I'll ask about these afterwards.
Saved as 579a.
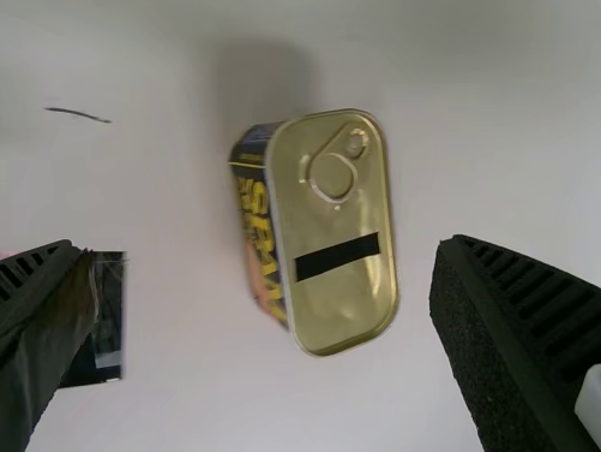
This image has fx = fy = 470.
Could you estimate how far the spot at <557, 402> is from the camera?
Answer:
0.069 m.
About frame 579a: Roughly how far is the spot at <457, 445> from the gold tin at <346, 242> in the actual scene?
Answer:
0.204 m.
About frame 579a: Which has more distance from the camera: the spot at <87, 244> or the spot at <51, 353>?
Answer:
The spot at <87, 244>.
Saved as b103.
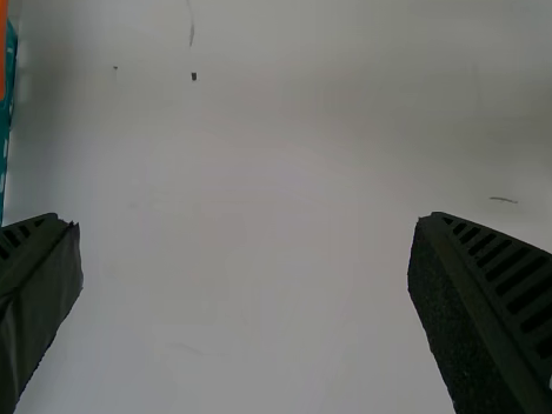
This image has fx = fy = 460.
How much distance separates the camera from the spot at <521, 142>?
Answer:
0.366 m.
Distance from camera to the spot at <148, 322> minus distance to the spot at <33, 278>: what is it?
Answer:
0.224 m.
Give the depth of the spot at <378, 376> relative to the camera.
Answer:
0.323 m.
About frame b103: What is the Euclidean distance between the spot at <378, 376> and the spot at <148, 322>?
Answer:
0.162 m.
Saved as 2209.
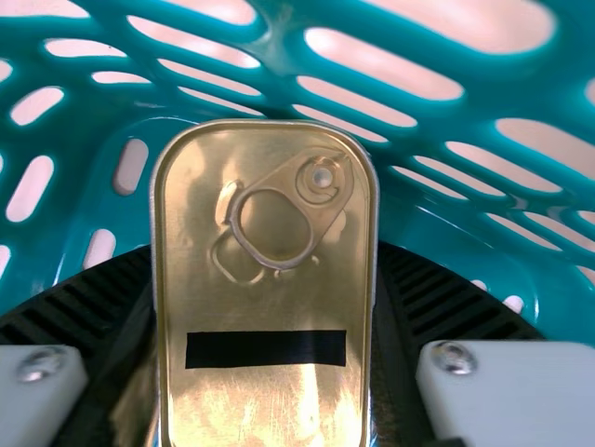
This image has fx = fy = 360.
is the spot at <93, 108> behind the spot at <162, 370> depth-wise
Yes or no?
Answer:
Yes.
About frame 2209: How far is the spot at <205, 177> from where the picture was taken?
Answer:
0.090 m.
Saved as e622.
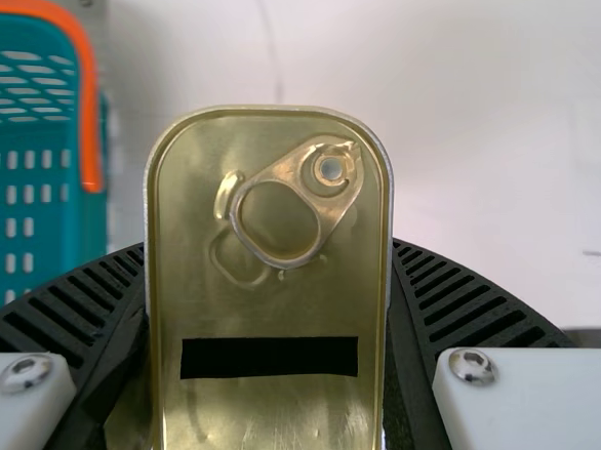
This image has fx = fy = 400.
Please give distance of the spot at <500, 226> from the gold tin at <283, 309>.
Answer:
0.262 m.
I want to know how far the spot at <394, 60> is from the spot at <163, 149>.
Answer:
0.264 m.
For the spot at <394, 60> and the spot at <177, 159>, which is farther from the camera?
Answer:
The spot at <394, 60>.
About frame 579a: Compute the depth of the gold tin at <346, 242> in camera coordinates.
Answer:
0.177 m.
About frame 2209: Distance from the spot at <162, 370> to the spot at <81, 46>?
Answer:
0.080 m.
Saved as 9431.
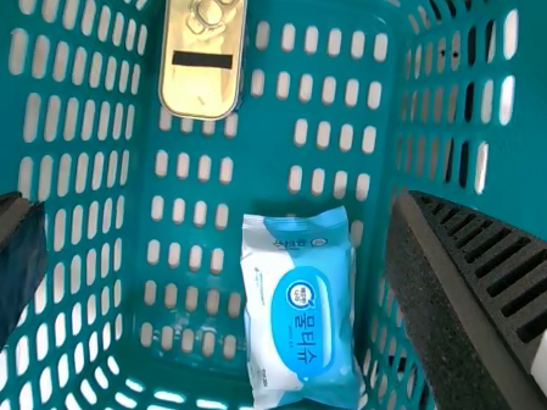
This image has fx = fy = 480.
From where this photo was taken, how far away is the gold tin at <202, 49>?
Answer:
0.322 m.
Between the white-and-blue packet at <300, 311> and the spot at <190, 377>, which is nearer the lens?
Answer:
The white-and-blue packet at <300, 311>.
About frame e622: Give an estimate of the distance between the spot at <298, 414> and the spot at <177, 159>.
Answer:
0.065 m.
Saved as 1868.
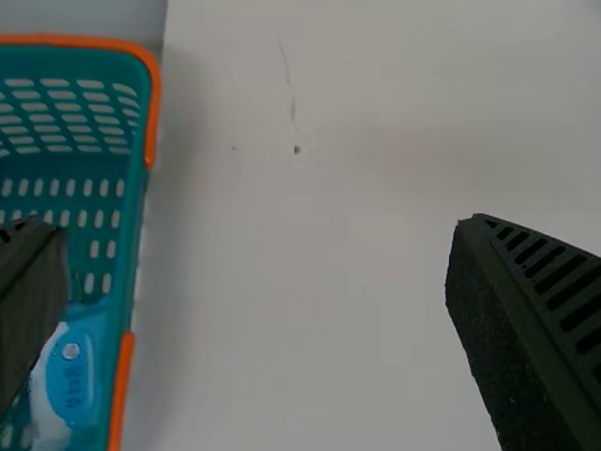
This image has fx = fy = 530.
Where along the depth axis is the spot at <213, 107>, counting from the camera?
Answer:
0.477 m.
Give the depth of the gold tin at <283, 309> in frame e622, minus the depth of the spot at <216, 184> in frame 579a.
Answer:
-0.113 m.
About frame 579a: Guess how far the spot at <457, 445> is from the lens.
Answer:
0.305 m.
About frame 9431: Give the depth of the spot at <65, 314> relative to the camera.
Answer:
0.305 m.
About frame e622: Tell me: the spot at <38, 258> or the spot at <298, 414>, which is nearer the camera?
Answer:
The spot at <298, 414>.
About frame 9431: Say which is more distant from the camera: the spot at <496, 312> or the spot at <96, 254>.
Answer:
The spot at <96, 254>.
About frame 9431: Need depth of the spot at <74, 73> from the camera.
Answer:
0.270 m.
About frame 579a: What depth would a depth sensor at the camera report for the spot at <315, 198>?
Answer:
0.168 m.
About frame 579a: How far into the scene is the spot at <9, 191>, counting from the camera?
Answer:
0.172 m.
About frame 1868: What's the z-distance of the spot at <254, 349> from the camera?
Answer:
0.409 m.
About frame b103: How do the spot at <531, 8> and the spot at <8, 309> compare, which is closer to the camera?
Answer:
The spot at <8, 309>.
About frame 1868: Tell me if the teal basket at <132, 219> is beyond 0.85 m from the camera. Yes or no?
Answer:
No.
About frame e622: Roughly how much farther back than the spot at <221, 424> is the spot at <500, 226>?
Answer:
0.208 m.
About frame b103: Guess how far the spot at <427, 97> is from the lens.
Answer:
0.363 m.
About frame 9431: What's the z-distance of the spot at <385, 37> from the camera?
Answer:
0.363 m.
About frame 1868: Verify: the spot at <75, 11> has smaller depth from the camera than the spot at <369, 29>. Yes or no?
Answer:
No.
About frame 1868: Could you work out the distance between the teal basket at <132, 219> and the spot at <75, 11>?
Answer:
0.368 m.
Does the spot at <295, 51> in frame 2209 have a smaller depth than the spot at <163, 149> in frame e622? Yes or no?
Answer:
Yes.
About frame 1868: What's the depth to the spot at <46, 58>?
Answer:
0.454 m.
